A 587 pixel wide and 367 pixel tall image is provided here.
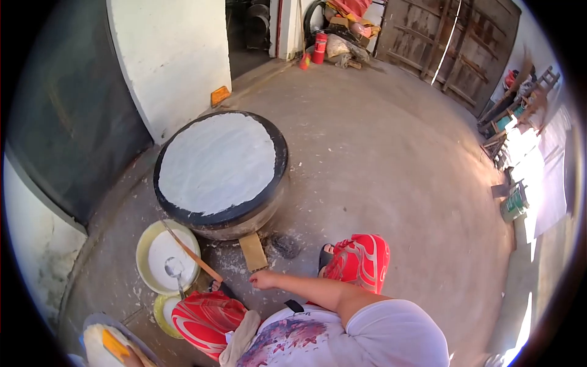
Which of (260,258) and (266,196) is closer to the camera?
(266,196)

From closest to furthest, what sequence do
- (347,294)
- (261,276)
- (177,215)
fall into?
(347,294) < (261,276) < (177,215)

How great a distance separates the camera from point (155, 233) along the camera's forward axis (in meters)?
0.65

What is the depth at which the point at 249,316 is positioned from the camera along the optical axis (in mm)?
395

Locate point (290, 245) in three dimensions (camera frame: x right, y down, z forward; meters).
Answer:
(-0.007, 0.325, 0.804)

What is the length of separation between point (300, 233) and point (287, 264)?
16.2cm

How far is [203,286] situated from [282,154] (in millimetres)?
691

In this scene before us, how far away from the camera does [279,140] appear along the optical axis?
790mm

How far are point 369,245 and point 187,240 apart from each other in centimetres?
67.6

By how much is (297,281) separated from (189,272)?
53.1 cm

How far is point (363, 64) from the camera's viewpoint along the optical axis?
2.12m

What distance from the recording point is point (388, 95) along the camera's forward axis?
183.2 cm

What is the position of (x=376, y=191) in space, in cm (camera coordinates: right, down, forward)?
(52.1, 11.2, 108.2)

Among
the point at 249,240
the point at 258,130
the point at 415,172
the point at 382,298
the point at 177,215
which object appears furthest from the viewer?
the point at 415,172

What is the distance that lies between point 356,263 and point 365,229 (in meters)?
0.55

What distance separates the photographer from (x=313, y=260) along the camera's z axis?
78.5 cm

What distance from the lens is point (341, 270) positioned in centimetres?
45.2

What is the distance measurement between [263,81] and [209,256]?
160.0 centimetres

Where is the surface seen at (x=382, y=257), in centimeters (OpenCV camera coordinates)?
(23.0, 21.6, 40.9)

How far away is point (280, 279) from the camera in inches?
17.83

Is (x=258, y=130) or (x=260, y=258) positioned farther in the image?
(x=258, y=130)

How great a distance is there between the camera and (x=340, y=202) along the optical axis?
3.266 ft
